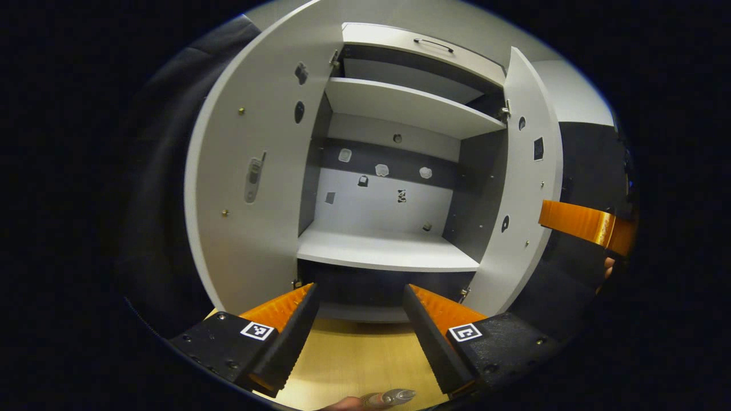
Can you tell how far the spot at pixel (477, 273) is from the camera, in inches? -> Depth: 14.2 in.
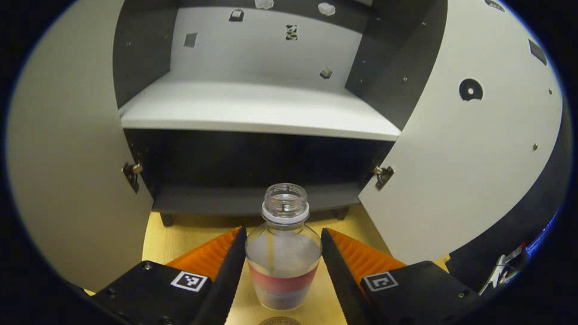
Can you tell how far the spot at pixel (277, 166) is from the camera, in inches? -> Depth: 16.7 in.
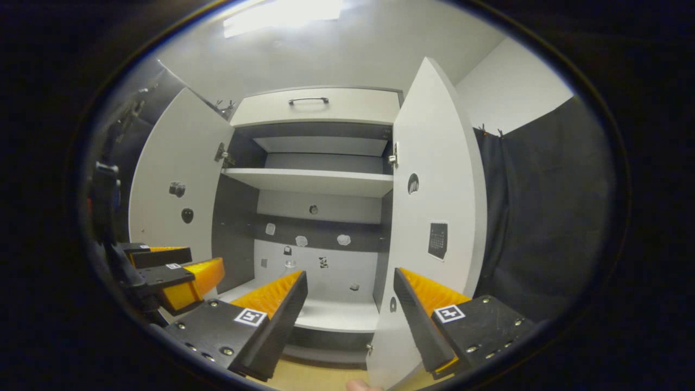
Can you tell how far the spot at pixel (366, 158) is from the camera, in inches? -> Depth: 25.6 in.
